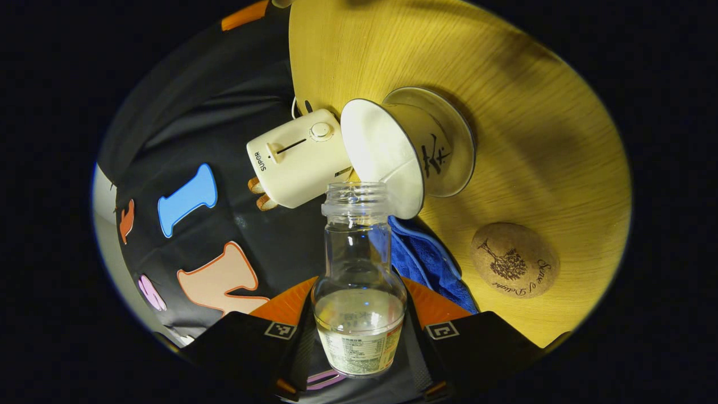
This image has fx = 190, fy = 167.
Query: What's the camera's distance to pixel (244,163)?
(A) 21 centimeters
(B) 32 centimeters
(C) 49 centimeters
(D) 75 centimeters
Result: C
Query: How far is pixel (267,163) to pixel (244,163)?
(A) 11 centimeters
(B) 6 centimeters
(C) 29 centimeters
(D) 17 centimeters
Result: C
Query: Checking: how far is pixel (377,240) from my camera right now?
(A) 10 centimeters
(B) 6 centimeters
Result: A
Query: Which is further into the scene, pixel (329,277) or pixel (347,88)?
(A) pixel (347,88)
(B) pixel (329,277)
Result: A
